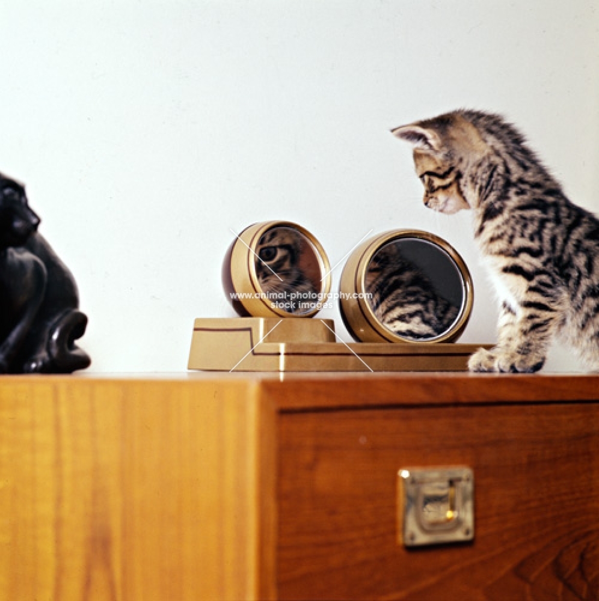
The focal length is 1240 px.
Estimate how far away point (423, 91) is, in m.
1.221
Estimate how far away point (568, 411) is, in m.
0.886
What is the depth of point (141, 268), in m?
1.094
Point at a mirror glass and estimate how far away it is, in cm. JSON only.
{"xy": [415, 288], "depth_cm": 105.8}
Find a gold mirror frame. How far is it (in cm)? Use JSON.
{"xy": [361, 305], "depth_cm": 103.2}
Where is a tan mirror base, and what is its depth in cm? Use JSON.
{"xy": [310, 348], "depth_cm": 97.3}
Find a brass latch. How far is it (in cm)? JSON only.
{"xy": [435, 505], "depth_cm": 82.7}
